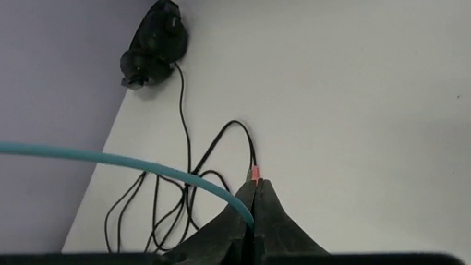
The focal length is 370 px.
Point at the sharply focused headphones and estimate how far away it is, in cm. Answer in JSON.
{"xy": [159, 43], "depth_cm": 55.8}
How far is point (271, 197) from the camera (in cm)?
12.3
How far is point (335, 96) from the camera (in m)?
0.332
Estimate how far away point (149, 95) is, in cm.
64.6
